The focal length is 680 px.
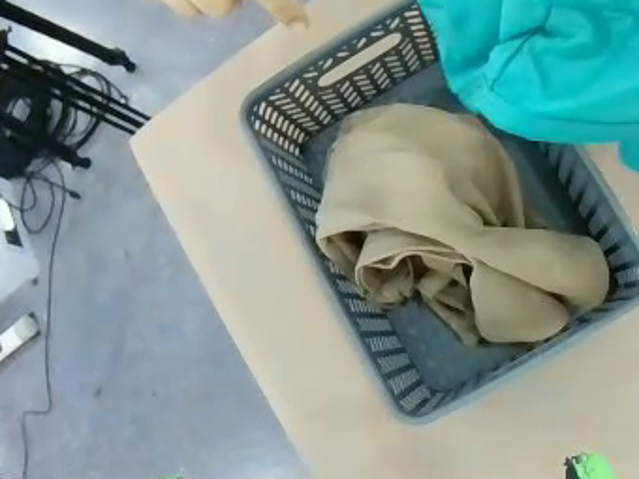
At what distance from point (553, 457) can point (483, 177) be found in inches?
10.49

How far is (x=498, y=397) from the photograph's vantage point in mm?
591

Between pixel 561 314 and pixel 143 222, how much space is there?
1396 millimetres

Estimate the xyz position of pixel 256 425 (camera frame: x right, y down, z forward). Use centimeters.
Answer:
(-15.2, 44.0, 157.0)

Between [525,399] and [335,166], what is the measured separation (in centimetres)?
26.9

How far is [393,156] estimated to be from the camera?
0.49 meters

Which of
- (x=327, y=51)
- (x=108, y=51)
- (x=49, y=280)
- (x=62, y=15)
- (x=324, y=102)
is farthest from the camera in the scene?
(x=62, y=15)

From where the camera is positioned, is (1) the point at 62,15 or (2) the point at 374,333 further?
(1) the point at 62,15

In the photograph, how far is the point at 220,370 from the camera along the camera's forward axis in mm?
1615

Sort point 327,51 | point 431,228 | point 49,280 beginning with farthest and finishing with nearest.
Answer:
point 49,280 > point 327,51 > point 431,228

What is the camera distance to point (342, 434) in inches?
24.75

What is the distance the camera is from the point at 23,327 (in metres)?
1.80

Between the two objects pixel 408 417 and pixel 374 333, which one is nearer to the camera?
pixel 408 417

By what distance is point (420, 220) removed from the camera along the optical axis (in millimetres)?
449

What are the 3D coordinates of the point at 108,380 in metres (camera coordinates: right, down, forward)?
(-0.561, 0.367, 1.711)

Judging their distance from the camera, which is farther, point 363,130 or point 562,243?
point 363,130

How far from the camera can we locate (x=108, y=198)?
1.78 metres

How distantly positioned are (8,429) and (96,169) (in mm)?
802

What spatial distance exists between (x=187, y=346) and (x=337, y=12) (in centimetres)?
113.8

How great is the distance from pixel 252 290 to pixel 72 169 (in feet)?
4.41

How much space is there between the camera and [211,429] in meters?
1.60

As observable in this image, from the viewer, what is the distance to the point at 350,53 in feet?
1.86

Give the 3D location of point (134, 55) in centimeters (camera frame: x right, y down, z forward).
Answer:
(-52.4, -51.9, 182.6)
